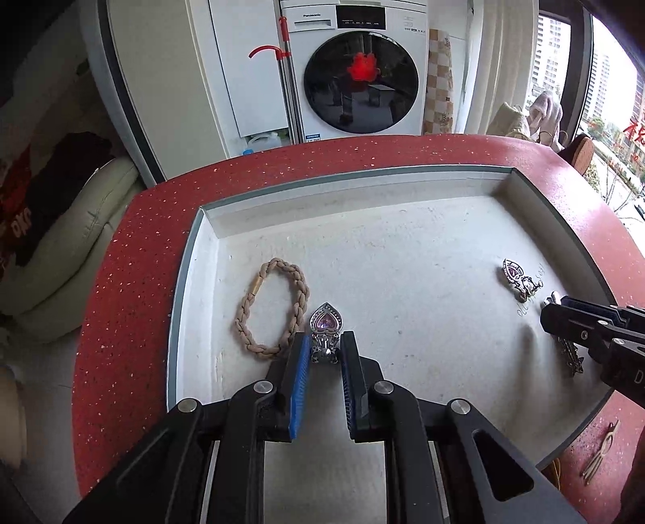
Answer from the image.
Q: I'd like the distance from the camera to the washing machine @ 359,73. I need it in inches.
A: 29.6 in
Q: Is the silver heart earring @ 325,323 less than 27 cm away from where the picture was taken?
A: yes
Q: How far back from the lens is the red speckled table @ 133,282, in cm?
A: 18.0 cm
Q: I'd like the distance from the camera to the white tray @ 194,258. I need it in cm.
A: 14.6 cm
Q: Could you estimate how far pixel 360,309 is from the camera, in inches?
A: 5.6 in
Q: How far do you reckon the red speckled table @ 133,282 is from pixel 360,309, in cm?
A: 20.1 cm
